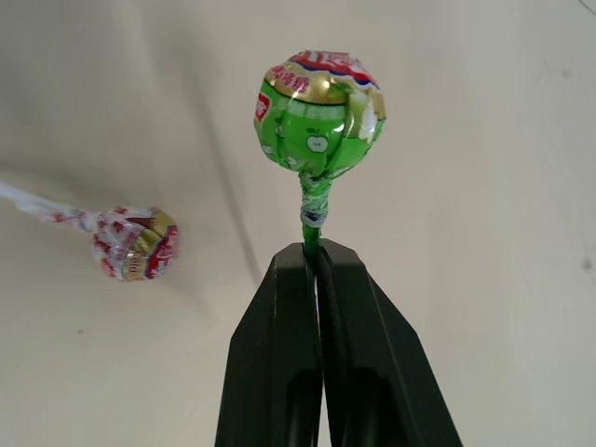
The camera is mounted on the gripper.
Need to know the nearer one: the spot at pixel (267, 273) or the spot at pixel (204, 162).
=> the spot at pixel (267, 273)
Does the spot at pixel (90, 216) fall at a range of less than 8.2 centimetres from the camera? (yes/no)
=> no
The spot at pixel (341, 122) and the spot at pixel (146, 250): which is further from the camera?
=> the spot at pixel (146, 250)
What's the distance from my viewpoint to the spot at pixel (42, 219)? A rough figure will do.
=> 12 centimetres
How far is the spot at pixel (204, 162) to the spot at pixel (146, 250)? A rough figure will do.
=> 4 centimetres
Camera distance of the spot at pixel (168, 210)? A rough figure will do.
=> 13 centimetres
